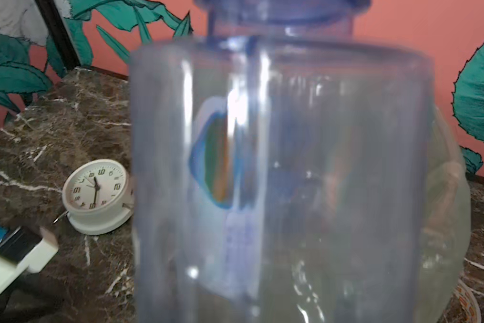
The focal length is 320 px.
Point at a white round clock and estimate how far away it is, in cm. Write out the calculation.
Pixel: (96, 189)
Opposite edges: (86, 163), (110, 230)
Span in pixels = sqrt((110 - 86)**2 + (230 - 163)**2) = 71 px
Physical span ~ 11.9 cm
Distance = focal length * physical span / span in pixels = 320 * 11.9 / 71 = 53.6 cm
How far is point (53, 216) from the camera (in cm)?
54.6
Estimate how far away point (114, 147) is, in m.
0.647
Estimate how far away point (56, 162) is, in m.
0.622
